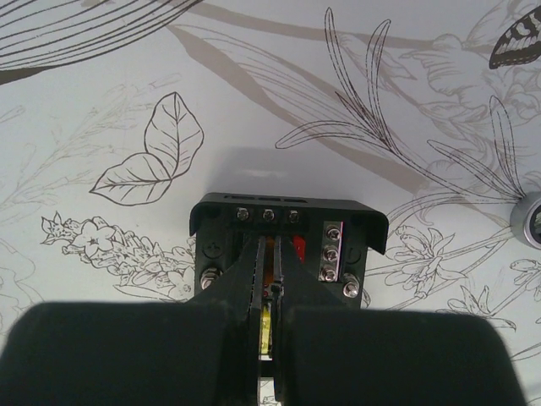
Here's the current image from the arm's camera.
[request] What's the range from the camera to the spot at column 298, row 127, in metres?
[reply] About 0.171 metres.
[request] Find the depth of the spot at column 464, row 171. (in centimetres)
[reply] The spot at column 464, row 171 sits about 18.3 centimetres away.
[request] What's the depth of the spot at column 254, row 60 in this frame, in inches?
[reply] The depth is 6.4 inches.
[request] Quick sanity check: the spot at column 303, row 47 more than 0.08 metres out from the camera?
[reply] Yes.
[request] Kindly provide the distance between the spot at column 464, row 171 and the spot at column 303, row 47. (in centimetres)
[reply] I'd say 11.0 centimetres.
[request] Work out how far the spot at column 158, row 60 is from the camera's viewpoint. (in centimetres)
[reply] Close to 16.0 centimetres.
